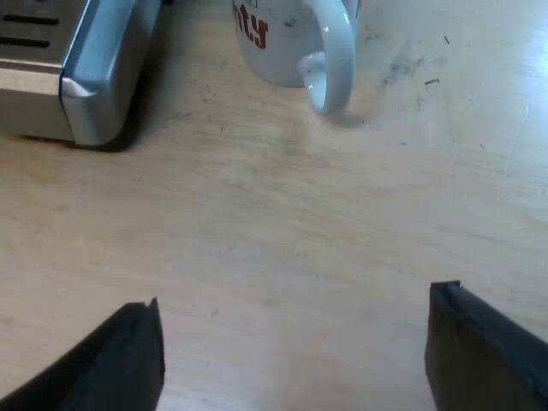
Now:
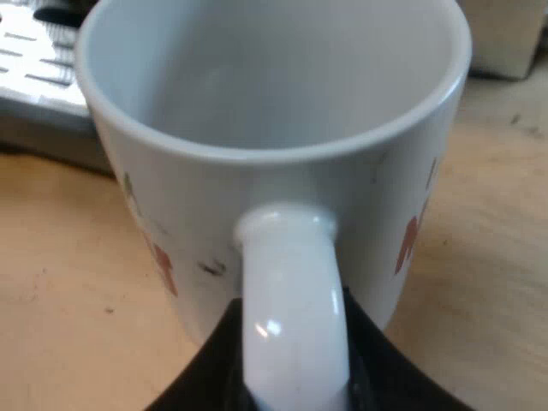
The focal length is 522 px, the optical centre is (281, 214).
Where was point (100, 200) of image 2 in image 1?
out of view
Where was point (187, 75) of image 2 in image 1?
out of view
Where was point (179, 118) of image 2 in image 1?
out of view
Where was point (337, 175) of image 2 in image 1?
out of view
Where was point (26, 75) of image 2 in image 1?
out of view
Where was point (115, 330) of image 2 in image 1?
out of view
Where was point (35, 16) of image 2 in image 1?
out of view
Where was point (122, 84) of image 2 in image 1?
out of view
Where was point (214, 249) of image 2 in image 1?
moved
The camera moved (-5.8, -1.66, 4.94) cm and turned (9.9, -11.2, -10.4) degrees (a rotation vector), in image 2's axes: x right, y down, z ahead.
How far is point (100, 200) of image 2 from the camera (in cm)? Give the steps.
Same point in image 1: out of view, so can't triangulate
Depth by eye ≈ 34.4 cm
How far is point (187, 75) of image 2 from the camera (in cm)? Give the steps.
Same point in image 1: out of view, so can't triangulate
Depth by eye ≈ 15.5 cm
